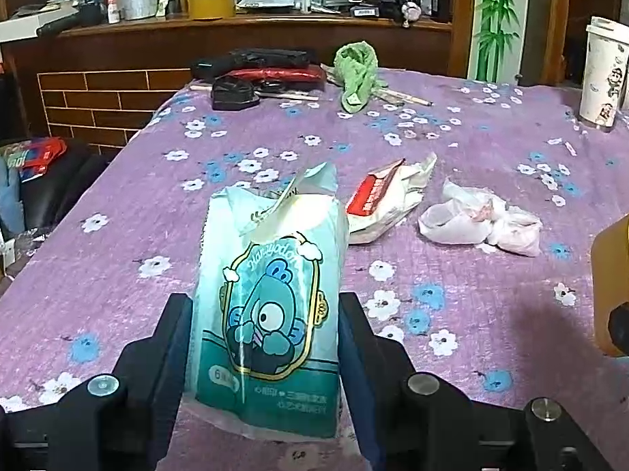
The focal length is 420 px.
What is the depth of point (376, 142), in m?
0.47
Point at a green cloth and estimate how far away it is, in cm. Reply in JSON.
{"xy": [355, 63], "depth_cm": 61.4}
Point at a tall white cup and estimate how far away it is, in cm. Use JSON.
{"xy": [608, 61], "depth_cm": 47.4}
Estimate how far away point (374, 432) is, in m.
0.07
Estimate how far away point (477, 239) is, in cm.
29.4
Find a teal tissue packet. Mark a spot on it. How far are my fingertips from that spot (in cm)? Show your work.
Where the fingertips would meet: pixel (262, 304), depth ≈ 13.1 cm
Teal tissue packet: pixel (264, 328), depth ≈ 10.4 cm
Ahead = object depth - fingertip depth = 10.4 - 13.1 = -2.7 cm
Right of the fingertips ≈ 0.0 cm
Down from the fingertips ≈ -0.1 cm
Straight-line distance = sqrt(ahead^2 + right^2 + down^2) = sqrt((-2.7)^2 + 0.0^2 + (-0.1)^2) = 2.7 cm
